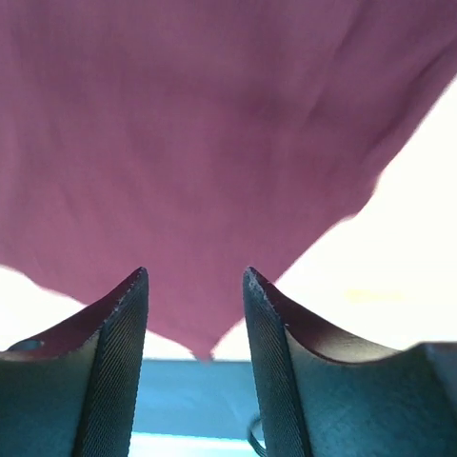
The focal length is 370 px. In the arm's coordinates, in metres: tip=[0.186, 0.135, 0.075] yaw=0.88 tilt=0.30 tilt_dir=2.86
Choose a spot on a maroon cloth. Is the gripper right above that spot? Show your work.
Maroon cloth: at (188, 140)
Going straight down, the gripper lands at: (210, 203)
Offset right in the image ≈ -0.011 m
Offset up in the image ≈ 0.035 m
Image right, in the arm's axes = (cos(yaw), sin(yaw)) = (cos(0.88), sin(0.88)) = (0.637, 0.771)
Image up, in the arm's axes = (-sin(yaw), cos(yaw)) = (-0.771, 0.637)
Move = offset right · image right + offset up · image up = -0.011 · (0.637, 0.771) + 0.035 · (-0.771, 0.637) = (-0.034, 0.014) m
New position = tip + move = (0.186, 0.135) + (-0.034, 0.014) = (0.152, 0.149) m
Distance to move = √((-0.034)² + 0.014²) = 0.037 m
Lined up (within 0.02 m)? 0.037 ≥ 0.02, so no
